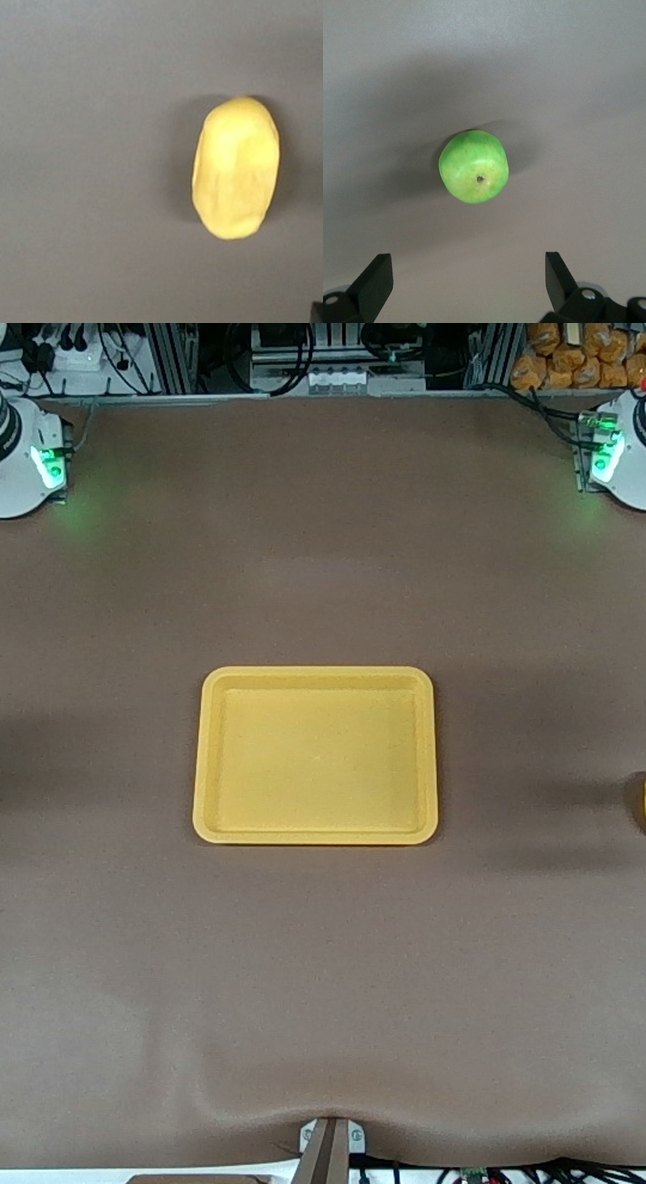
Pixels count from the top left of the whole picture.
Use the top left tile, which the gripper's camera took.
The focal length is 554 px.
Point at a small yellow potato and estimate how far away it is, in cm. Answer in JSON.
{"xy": [237, 166], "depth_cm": 32.4}
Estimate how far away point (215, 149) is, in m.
0.325
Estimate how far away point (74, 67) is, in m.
0.381
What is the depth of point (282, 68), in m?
0.371
